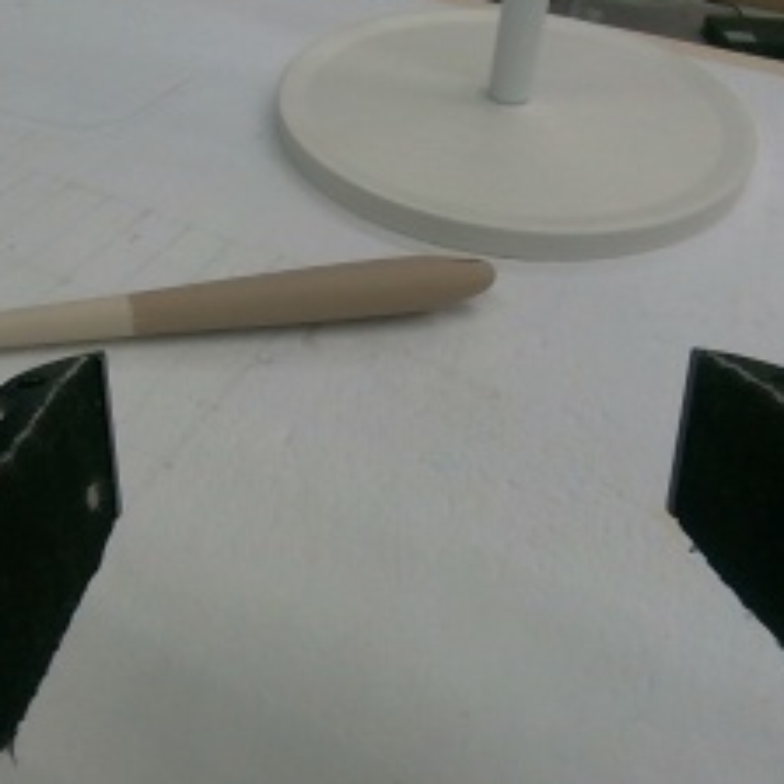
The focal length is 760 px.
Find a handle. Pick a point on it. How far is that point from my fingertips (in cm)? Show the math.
Where the fingertips would meet: at (374, 411), depth ~ 11.2 cm
Handle: at (411, 285), depth ~ 24.1 cm
Ahead = object depth - fingertip depth = 24.1 - 11.2 = 12.9 cm
Right of the fingertips ~ 2.2 cm
Down from the fingertips ~ -3.2 cm
Distance = sqrt(ahead**2 + right**2 + down**2) = sqrt(12.9**2 + 2.2**2 + (-3.2)**2) = 13.5 cm
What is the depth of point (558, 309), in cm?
25.6
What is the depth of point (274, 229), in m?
0.286
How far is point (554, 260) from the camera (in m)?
0.275
